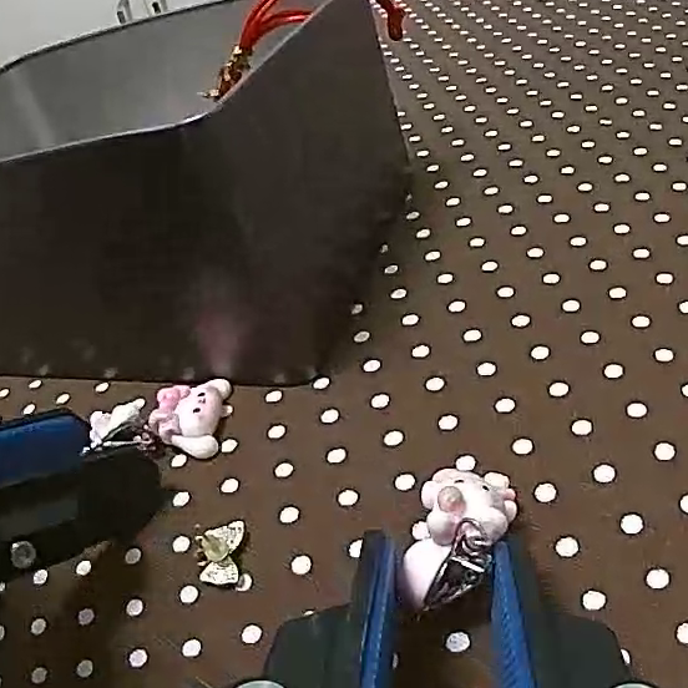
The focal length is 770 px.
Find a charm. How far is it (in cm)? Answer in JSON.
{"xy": [473, 512], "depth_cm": 12.7}
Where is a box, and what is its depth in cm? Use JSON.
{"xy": [91, 219], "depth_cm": 15.1}
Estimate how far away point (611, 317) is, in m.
0.169
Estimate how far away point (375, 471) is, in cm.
15.1
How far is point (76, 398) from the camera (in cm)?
18.8
